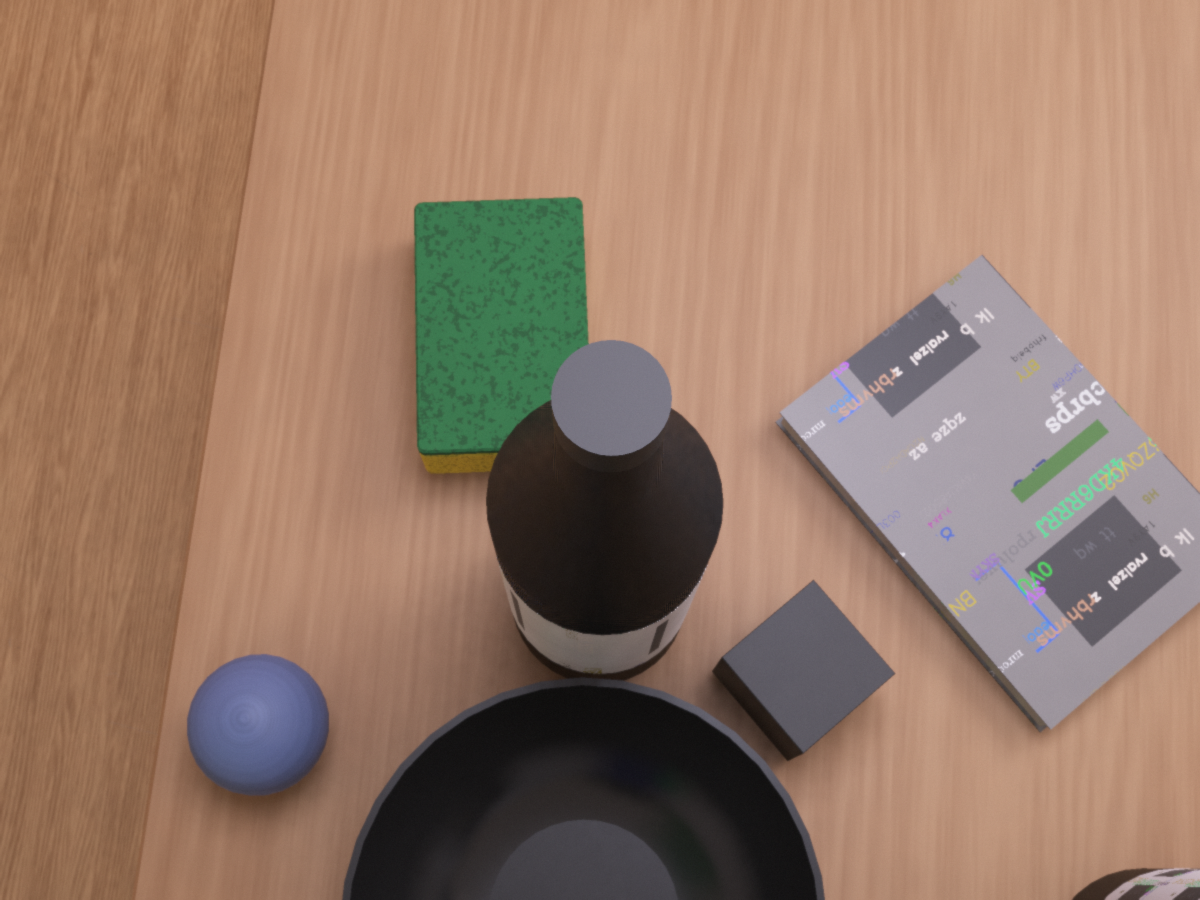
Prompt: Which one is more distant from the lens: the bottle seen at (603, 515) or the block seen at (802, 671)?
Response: the block

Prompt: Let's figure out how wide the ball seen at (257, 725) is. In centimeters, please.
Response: about 5.5 cm

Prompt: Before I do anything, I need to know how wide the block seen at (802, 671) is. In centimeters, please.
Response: about 5.9 cm

